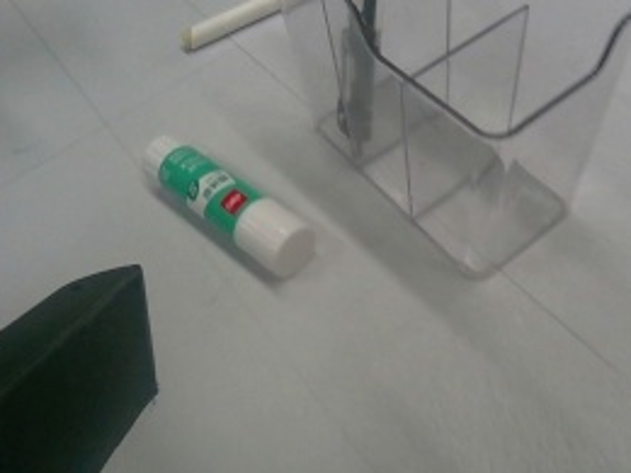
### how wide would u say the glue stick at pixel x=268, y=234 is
2.4 cm

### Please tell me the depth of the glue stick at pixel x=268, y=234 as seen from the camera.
22.0 cm

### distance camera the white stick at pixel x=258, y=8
33.1 cm

